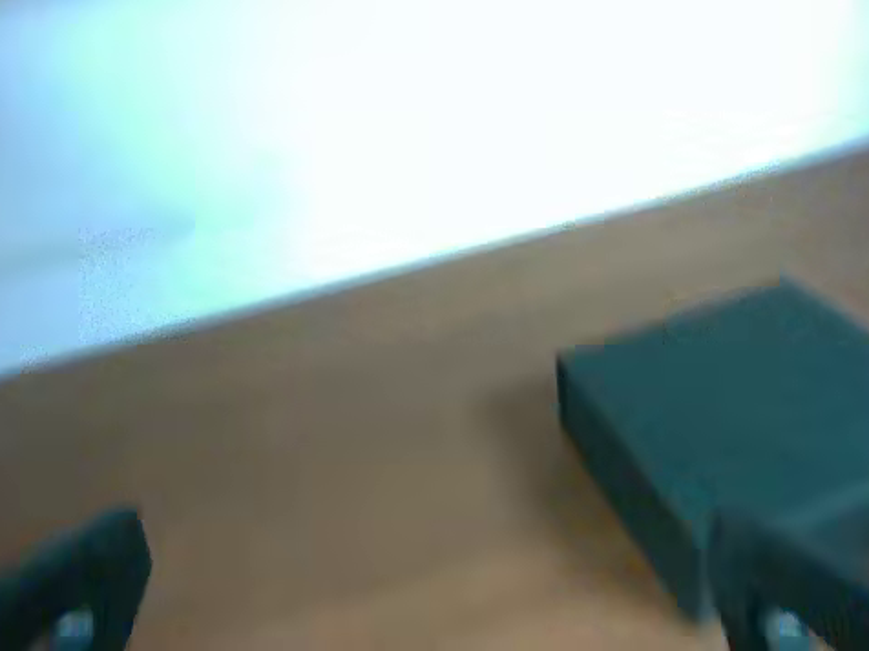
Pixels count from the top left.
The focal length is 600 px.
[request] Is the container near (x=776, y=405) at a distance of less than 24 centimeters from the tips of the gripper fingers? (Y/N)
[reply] N
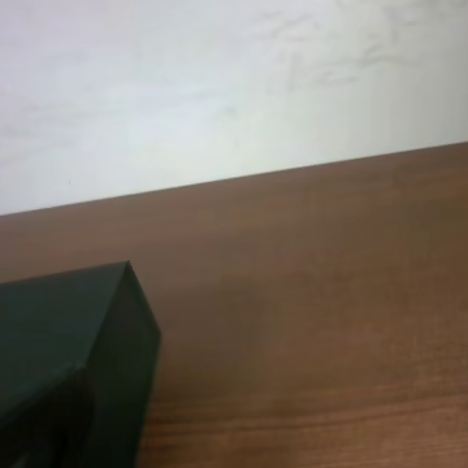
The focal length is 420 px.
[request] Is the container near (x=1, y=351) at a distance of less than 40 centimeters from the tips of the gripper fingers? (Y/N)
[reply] Y
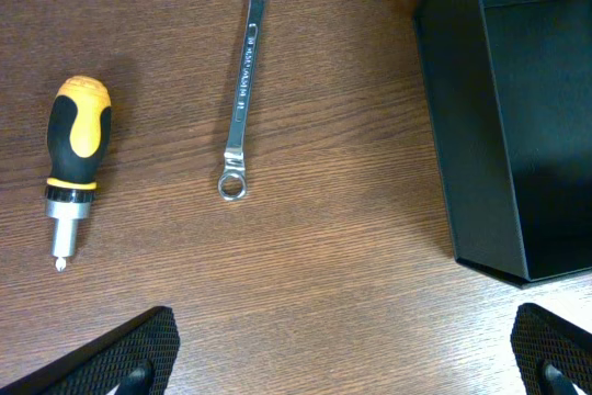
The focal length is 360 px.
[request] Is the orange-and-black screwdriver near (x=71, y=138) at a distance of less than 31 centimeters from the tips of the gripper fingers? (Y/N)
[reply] Y
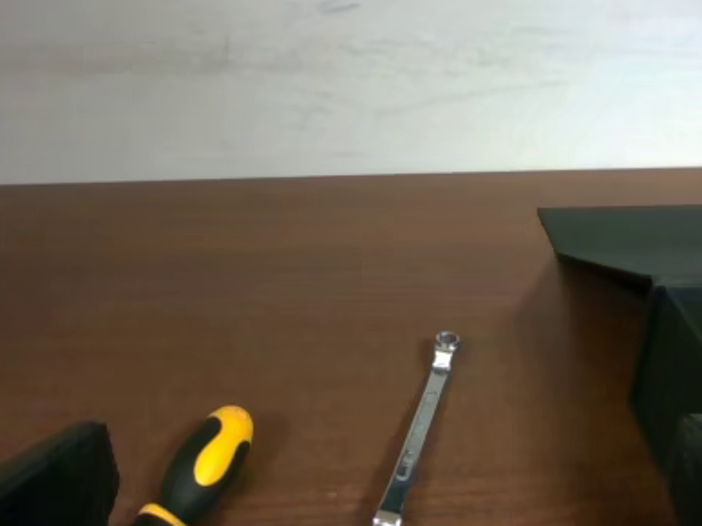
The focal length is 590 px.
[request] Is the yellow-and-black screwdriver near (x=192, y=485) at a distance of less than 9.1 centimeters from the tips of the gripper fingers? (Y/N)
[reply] N
